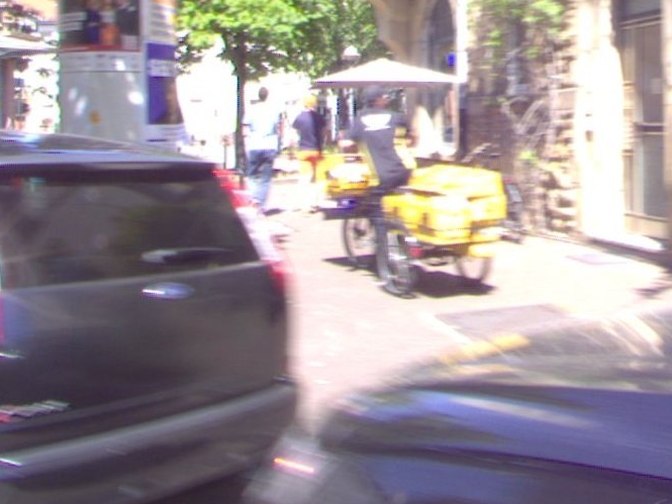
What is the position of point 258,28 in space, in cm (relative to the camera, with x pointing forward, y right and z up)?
(2206, -163, 469)

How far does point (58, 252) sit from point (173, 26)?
9330 millimetres

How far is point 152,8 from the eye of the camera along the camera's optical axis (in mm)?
12289

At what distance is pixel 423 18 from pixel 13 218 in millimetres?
13746

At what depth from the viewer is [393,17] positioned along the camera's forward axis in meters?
16.8

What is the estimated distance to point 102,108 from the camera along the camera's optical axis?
12249 millimetres

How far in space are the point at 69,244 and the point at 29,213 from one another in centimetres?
19

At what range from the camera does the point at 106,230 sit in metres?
3.93

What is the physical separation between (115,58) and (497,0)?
4.55 m

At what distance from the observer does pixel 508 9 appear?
11.1m

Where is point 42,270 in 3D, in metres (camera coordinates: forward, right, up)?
(3.68, -0.96, -0.05)

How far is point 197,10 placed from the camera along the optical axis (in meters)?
22.8

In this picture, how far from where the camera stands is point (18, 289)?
3556 millimetres

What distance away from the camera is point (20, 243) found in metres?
3.66

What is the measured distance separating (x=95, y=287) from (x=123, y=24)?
9001 millimetres

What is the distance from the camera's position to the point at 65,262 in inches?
144

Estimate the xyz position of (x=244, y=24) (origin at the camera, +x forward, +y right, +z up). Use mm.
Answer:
(22389, -1947, 4833)
